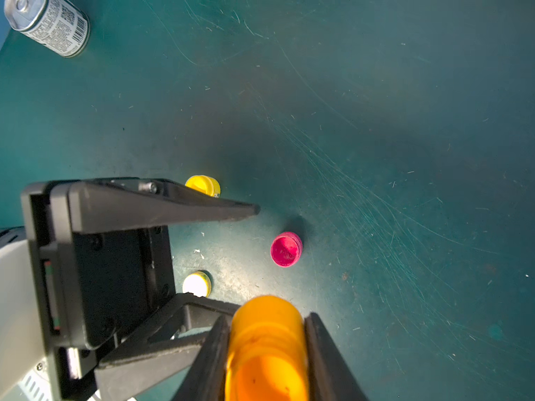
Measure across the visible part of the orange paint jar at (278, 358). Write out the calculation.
True span ~ 2.6 cm
Edge pixels: (227, 358), (307, 358)
Span in the image = 307 - 227 = 80 px
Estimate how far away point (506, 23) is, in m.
0.239
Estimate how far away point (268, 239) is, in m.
0.284
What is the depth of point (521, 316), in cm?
22.2
